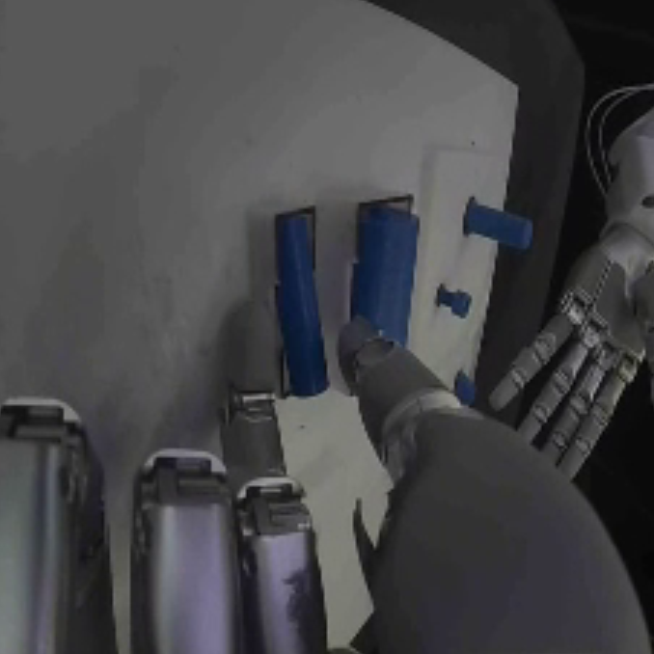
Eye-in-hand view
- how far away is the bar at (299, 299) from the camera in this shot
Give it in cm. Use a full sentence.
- From where the picture was taken, the bar at (299, 299) is about 15.5 cm away.
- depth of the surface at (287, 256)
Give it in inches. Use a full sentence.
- Looking through the camera, the surface at (287, 256) is about 6.0 in away.
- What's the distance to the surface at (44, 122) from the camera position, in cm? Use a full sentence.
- Relative to the camera, the surface at (44, 122) sits at a depth of 8.9 cm.
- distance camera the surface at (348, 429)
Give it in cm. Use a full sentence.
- Seen from the camera, the surface at (348, 429) lies at a depth of 24.1 cm.
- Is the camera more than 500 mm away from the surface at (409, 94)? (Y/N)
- N
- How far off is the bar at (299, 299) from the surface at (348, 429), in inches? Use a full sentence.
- A string stretched from the surface at (348, 429) to the bar at (299, 299) would measure 4.3 in.
